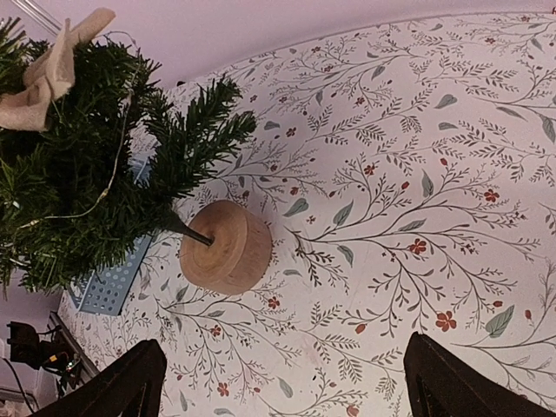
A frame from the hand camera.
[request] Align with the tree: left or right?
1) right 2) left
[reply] 2) left
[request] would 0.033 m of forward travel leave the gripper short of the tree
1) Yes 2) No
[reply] 1) Yes
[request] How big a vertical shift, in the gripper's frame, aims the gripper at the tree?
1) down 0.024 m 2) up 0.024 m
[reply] 2) up 0.024 m
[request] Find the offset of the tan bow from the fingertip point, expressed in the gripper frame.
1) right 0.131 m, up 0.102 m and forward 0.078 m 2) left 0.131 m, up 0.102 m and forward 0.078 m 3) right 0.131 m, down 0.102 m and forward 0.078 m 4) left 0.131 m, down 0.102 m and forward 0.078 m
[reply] 2) left 0.131 m, up 0.102 m and forward 0.078 m
